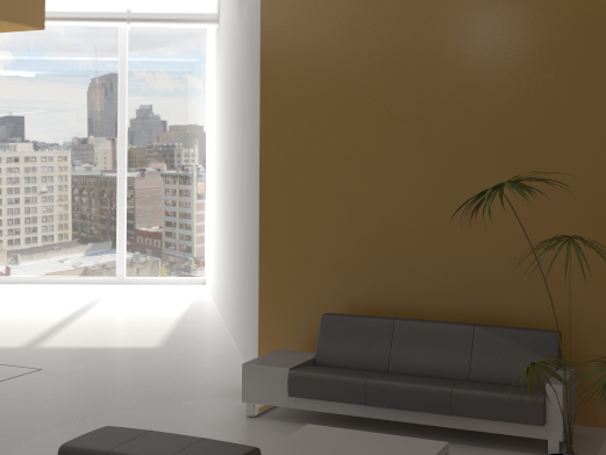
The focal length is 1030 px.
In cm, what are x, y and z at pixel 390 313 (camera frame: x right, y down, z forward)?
(72, 71, 886)

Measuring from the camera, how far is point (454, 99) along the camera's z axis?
857cm

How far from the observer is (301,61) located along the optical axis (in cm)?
903

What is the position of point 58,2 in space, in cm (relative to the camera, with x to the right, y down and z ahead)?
(-378, -347, 1552)

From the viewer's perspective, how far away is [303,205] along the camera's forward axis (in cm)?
910

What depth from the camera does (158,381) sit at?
31.2 ft

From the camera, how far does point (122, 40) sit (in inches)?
662

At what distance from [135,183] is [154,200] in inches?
16.8

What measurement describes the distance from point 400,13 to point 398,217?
1.71 m

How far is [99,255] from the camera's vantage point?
55.8 feet

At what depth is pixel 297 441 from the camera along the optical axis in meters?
7.02

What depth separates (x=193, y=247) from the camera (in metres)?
17.2

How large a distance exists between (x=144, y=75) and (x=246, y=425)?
10.1m

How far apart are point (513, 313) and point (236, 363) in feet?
10.3

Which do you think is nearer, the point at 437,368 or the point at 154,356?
the point at 437,368

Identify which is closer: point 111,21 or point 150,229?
point 111,21

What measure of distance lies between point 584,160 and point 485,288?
128cm

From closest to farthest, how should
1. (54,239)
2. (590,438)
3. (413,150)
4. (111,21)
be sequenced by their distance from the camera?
(590,438) < (413,150) < (111,21) < (54,239)

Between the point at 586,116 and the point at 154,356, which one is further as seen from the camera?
the point at 154,356

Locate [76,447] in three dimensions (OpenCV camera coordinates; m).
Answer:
(-1.26, 1.22, 5.75)

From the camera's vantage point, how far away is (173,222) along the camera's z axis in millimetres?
17177

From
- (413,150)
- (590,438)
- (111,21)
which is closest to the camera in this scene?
(590,438)

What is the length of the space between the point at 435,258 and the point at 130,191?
926 cm
